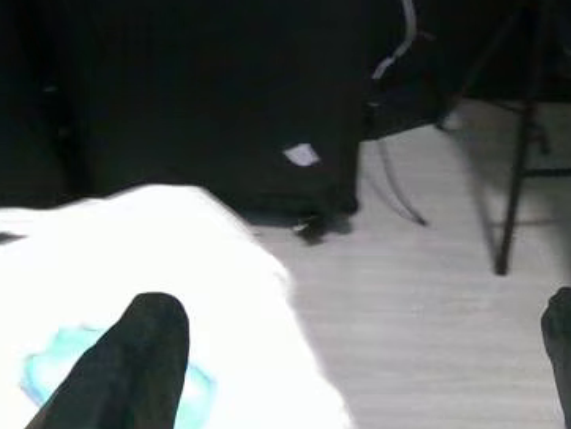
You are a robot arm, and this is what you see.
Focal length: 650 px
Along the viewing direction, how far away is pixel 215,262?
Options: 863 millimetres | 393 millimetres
393 millimetres
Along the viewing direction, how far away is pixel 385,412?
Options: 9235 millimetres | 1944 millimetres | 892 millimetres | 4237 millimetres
892 millimetres
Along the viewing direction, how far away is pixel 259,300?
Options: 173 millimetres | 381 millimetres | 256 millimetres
381 millimetres
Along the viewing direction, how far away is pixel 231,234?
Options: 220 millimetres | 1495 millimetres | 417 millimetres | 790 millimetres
417 millimetres
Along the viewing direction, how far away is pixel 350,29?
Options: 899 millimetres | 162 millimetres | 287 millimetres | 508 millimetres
899 millimetres
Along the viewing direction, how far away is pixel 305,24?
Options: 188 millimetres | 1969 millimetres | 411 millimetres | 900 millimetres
900 millimetres
